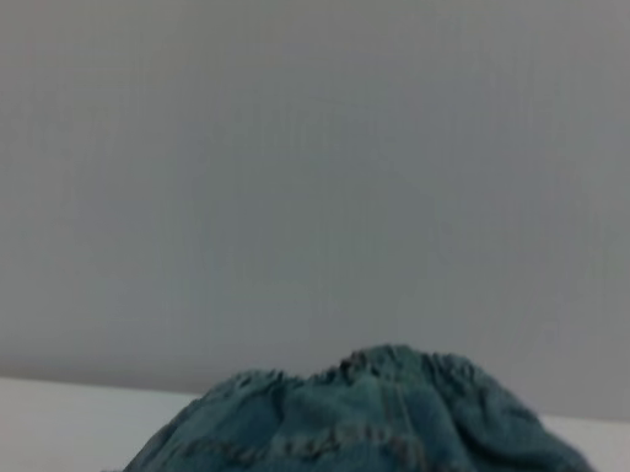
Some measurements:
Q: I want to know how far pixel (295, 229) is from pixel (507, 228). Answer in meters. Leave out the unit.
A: 0.139
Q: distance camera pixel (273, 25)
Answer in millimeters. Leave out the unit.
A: 485
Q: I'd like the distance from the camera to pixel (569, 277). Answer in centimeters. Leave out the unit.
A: 45.4
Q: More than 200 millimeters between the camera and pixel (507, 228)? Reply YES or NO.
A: YES
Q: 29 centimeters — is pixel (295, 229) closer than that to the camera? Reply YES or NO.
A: NO
